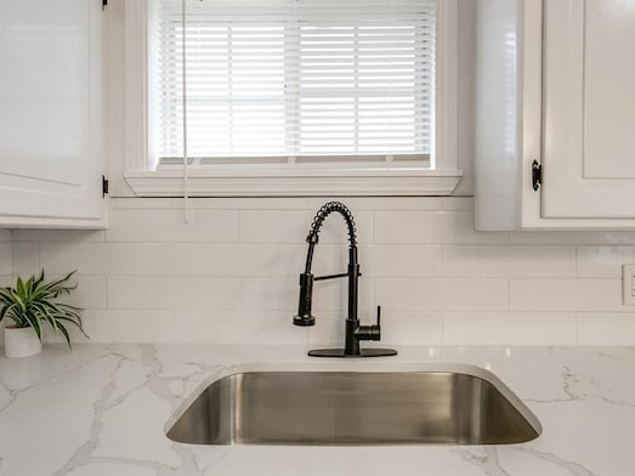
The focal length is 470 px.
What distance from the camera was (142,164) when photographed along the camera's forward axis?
144cm

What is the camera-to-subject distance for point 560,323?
4.43ft

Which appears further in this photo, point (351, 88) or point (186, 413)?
point (351, 88)

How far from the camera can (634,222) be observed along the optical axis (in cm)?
103

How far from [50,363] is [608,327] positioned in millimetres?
1534

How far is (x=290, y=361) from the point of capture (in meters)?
1.26

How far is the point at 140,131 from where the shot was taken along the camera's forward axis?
144cm

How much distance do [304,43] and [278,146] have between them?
1.09 ft

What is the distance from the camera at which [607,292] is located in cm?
134

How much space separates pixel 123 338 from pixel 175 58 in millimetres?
877

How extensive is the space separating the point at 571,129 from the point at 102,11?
1319mm

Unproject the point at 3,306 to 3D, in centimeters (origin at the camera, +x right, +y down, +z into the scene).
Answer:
(-86, 19, 134)

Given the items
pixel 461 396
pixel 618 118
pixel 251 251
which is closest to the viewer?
pixel 618 118

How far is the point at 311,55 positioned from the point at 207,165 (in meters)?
0.48

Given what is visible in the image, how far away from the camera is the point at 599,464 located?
2.21 ft

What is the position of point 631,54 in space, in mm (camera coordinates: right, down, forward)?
(686, -401, 1006)

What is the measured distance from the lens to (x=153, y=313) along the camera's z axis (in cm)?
144

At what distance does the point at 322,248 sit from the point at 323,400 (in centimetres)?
42

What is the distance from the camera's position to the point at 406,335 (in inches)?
54.4

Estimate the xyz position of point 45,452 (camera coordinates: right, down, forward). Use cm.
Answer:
(-41, 32, 74)

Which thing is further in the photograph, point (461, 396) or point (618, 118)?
point (461, 396)

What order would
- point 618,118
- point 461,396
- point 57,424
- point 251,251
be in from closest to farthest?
point 57,424, point 618,118, point 461,396, point 251,251

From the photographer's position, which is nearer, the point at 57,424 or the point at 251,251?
the point at 57,424
